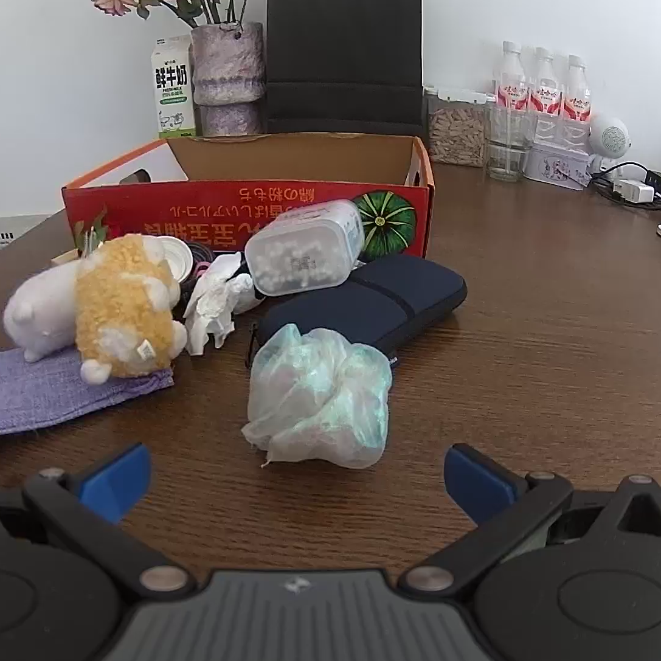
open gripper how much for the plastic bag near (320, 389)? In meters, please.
0.058
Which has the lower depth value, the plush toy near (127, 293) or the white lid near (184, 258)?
plush toy
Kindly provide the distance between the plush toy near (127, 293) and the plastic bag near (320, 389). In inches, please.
4.7
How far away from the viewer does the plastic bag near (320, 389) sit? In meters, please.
0.173
